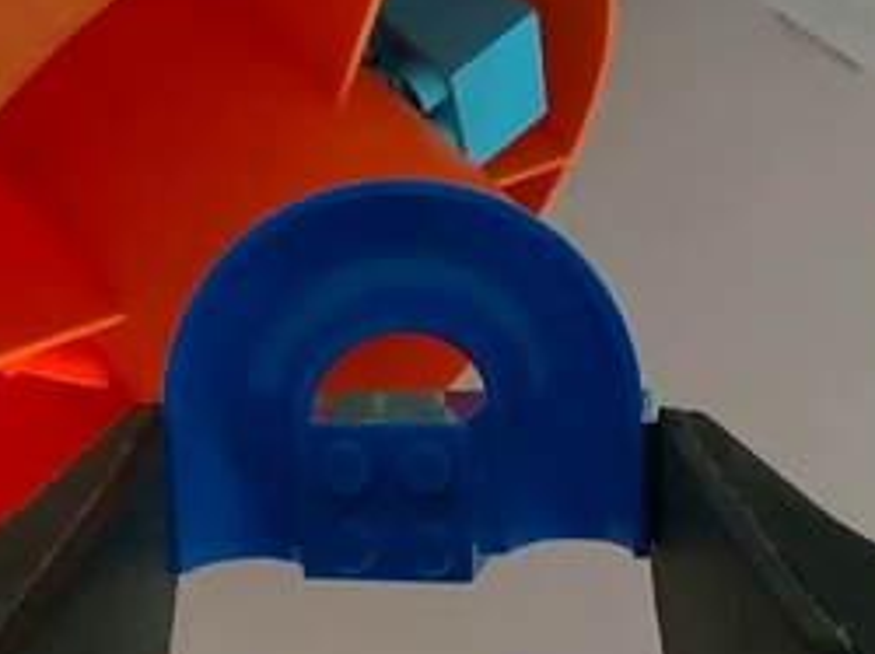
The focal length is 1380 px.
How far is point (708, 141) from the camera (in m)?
0.41
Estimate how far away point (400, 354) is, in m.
0.23
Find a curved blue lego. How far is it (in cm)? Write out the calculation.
Position in the image: (351, 498)
Edge pixels: (169, 381), (638, 381)
Size in pixels = 638 − 169 = 469 px
Physical size ≈ 4.5 cm
Depth = focal length × physical size ÷ size in pixels = 1380 × 4.5 ÷ 469 = 13.2 cm
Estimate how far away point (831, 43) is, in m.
0.42
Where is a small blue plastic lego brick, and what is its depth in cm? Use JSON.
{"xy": [460, 36], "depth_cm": 23.0}
